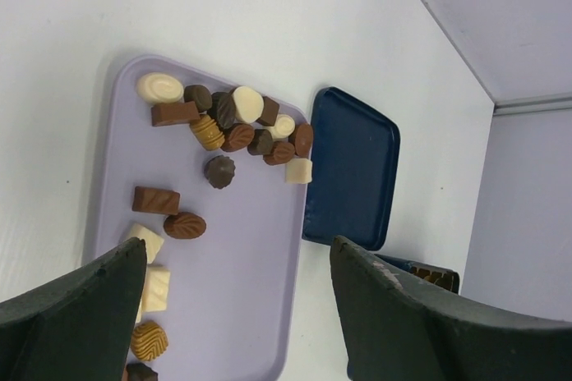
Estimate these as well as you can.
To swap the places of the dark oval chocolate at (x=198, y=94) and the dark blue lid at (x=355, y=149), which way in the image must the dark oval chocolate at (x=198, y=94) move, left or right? Right.
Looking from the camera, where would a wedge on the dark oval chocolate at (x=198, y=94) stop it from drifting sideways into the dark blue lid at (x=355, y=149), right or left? Right.
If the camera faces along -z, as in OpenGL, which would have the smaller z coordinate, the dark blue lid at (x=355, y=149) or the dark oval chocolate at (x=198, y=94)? The dark blue lid.
